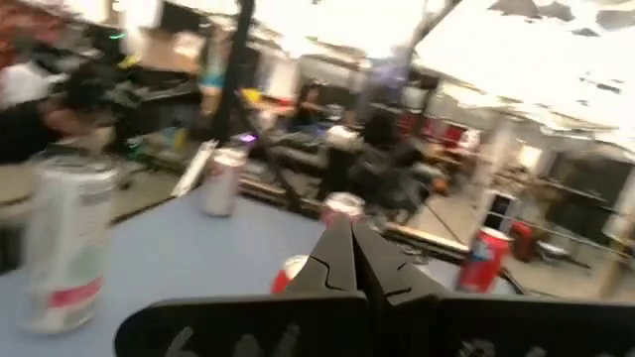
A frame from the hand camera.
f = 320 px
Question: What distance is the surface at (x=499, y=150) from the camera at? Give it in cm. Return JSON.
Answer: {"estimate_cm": 429.2}

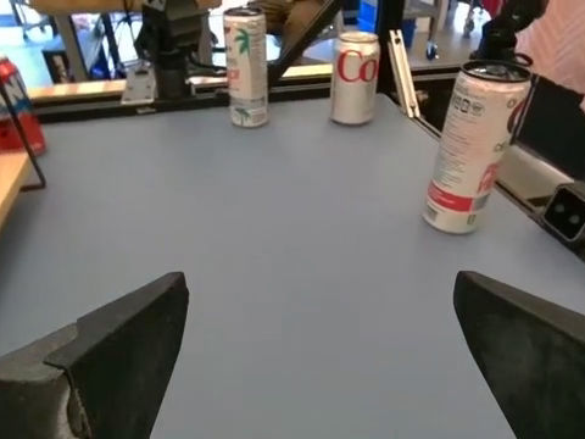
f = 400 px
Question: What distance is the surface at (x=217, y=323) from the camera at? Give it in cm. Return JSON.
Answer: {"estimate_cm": 32.9}

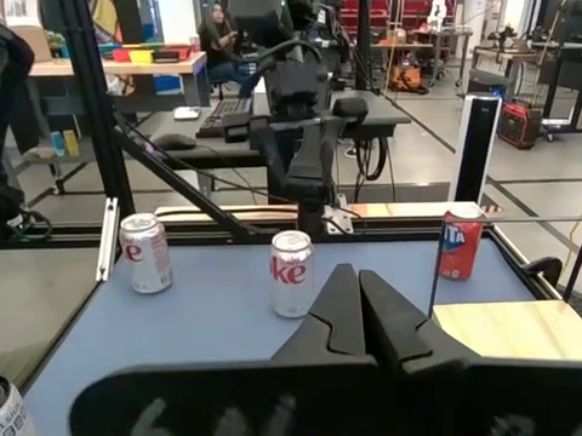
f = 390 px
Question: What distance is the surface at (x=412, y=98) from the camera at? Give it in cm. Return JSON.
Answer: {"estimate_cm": 548.6}

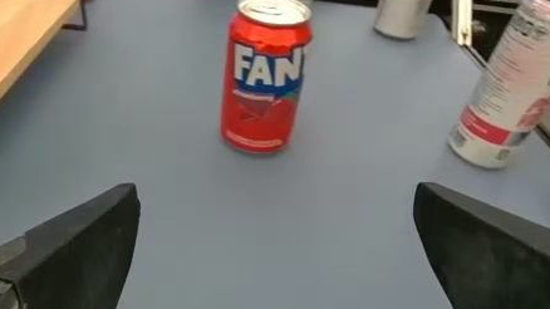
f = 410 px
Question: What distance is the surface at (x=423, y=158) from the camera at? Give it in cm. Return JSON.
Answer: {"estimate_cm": 42.6}

